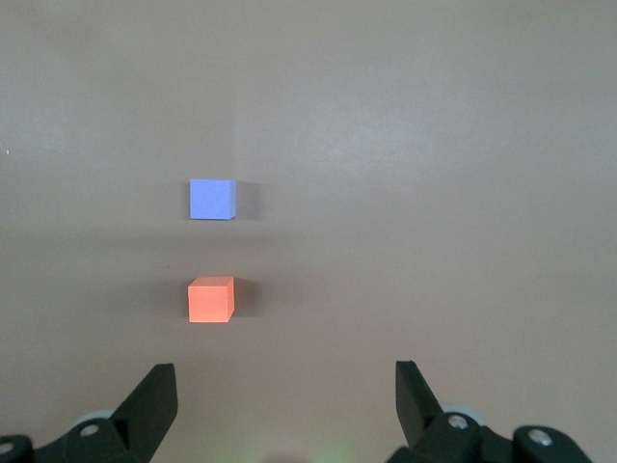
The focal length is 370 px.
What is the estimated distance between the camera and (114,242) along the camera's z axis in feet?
2.107

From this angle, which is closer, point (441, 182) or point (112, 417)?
point (112, 417)

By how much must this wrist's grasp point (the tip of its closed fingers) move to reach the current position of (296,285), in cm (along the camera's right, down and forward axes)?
(-1.5, 3.4, 49.6)

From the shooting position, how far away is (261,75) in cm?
60.5

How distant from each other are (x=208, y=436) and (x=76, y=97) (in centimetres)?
64.3

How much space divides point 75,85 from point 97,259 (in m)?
0.291

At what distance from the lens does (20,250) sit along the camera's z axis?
0.641 meters

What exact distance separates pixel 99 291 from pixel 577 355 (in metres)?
0.882

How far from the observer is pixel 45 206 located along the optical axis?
630mm

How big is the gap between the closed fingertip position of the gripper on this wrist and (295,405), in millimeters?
593

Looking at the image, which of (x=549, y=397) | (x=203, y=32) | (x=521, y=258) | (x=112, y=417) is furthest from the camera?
(x=549, y=397)

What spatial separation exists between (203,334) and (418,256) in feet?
1.339

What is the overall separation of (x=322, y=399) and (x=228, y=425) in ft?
0.609

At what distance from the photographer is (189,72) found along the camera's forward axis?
602 millimetres

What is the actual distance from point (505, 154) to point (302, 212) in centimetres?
36.0

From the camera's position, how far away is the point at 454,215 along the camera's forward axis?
0.646 m

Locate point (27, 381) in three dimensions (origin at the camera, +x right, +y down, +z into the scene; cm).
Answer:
(-51.9, 27.2, 67.7)

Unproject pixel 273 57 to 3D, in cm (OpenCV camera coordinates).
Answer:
(-6.1, -28.4, 60.0)

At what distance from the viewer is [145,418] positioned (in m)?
0.125

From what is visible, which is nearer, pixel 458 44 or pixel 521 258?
pixel 458 44

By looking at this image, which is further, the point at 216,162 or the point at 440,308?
the point at 440,308

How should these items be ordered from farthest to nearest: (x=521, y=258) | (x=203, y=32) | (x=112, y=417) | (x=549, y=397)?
(x=549, y=397) > (x=521, y=258) > (x=203, y=32) > (x=112, y=417)

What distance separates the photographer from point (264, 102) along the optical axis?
61.1 centimetres

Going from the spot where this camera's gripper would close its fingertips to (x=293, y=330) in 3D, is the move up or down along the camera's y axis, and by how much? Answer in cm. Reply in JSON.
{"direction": "down", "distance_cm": 11.6}

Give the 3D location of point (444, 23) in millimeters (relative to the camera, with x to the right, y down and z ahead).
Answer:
(216, -338, 597)

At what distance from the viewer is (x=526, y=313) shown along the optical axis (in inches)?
26.60

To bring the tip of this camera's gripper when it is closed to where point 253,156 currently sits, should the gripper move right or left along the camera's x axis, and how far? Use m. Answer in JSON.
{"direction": "left", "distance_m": 0.086}
